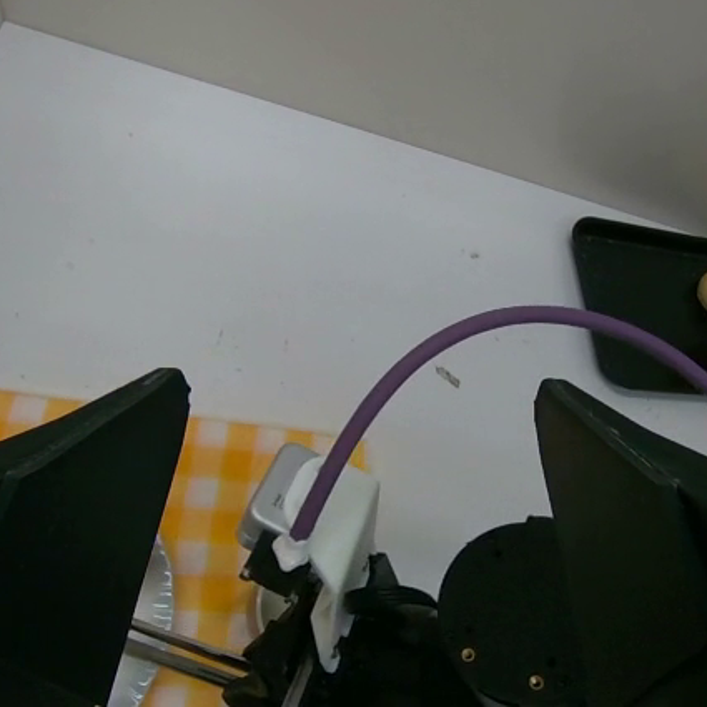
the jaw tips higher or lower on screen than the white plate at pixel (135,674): Higher.
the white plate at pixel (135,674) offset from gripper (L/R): Left: 16.8 cm.
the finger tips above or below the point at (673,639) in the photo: Above.
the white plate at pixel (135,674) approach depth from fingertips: 0.9 cm.
